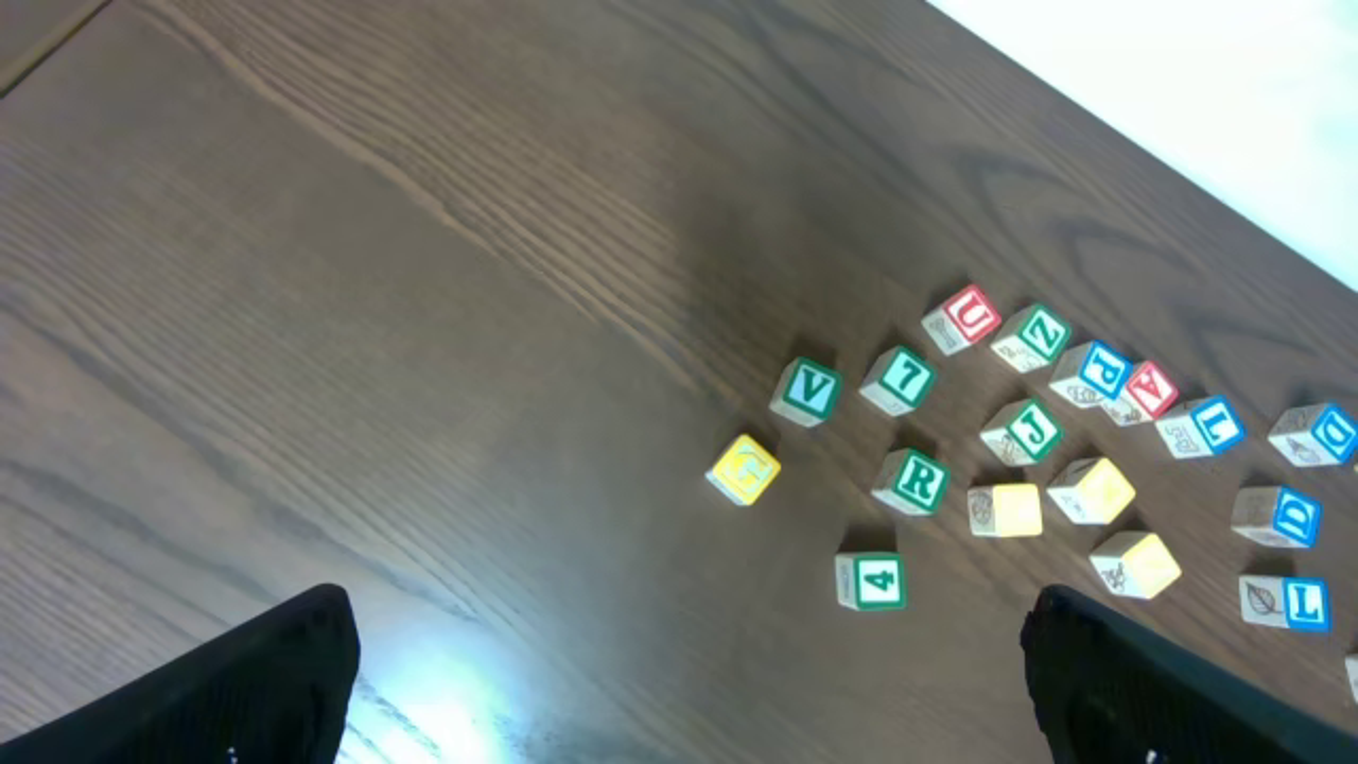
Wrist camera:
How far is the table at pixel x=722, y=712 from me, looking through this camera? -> about 396 mm
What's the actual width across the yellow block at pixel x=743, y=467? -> about 30 mm
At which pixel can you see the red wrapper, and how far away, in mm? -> no red wrapper in this image
